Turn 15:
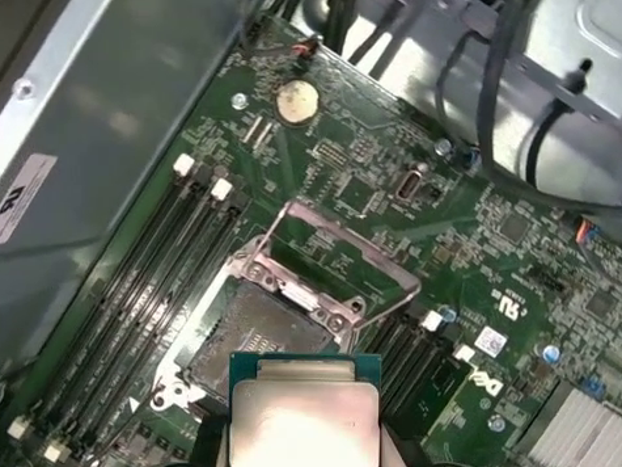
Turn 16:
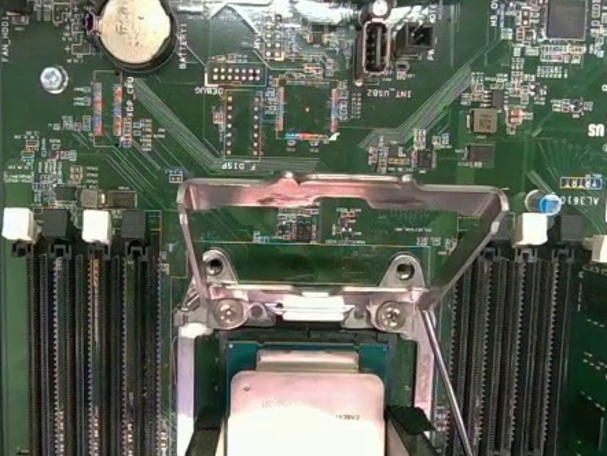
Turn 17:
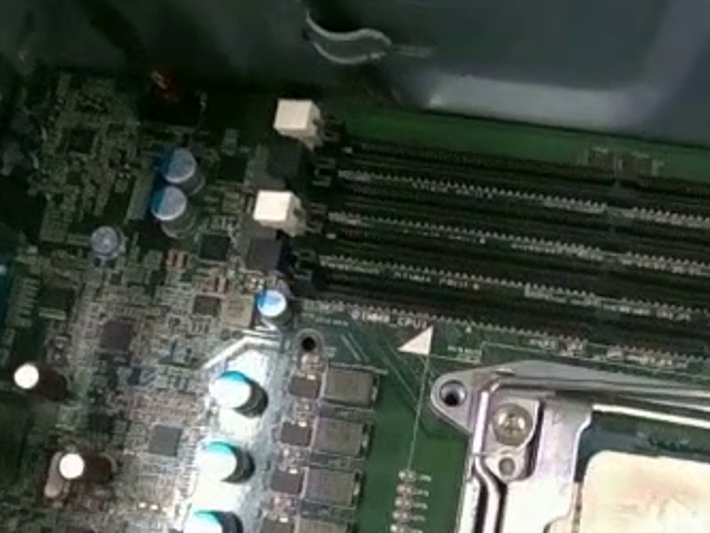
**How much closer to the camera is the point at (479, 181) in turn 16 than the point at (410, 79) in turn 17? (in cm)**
3.0

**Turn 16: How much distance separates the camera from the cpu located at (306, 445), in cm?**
15.1

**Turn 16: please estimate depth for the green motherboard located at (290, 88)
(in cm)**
15.7

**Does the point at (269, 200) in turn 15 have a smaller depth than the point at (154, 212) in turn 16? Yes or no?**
No.

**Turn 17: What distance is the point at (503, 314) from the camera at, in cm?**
18.1

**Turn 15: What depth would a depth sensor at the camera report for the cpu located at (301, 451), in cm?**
14.9

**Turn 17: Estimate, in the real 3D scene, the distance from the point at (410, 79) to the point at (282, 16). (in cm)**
3.4

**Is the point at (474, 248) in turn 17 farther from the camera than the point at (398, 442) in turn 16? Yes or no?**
Yes.

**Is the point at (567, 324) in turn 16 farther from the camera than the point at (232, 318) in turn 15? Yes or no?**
No.

